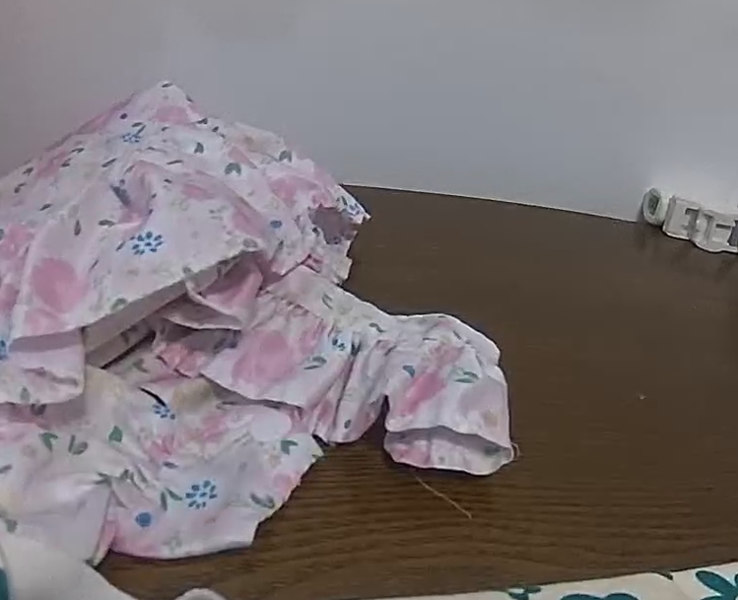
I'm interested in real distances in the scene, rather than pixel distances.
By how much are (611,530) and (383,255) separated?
21.2 centimetres

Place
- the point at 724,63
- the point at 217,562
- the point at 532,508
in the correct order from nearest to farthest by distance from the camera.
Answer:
the point at 217,562 < the point at 532,508 < the point at 724,63

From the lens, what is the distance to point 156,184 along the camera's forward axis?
25.8 centimetres

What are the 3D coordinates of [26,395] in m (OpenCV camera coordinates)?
(-0.099, 0.023, 0.196)

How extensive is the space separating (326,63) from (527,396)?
0.290m

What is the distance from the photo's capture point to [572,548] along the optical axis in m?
0.209

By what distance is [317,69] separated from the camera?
477 millimetres

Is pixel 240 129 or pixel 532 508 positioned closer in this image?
pixel 532 508

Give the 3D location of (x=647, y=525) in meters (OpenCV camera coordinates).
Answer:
(0.092, 0.073, 0.223)

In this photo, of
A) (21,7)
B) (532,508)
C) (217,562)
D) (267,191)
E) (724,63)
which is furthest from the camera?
(724,63)

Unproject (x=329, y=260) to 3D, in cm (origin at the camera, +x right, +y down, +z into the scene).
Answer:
(-1.8, -1.8, 33.4)

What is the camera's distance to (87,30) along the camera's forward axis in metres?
0.442

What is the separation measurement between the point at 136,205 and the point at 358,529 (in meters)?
0.144

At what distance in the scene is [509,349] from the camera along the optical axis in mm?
318

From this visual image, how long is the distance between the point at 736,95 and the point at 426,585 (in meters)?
0.484

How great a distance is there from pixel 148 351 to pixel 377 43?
30.4 cm

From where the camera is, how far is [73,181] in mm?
303

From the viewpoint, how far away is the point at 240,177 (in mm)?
313

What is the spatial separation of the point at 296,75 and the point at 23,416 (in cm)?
33.7

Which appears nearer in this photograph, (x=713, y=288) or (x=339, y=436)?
(x=339, y=436)

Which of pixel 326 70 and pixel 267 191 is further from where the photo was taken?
pixel 326 70

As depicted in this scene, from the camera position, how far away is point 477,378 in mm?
243

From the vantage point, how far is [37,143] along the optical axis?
46.9 cm
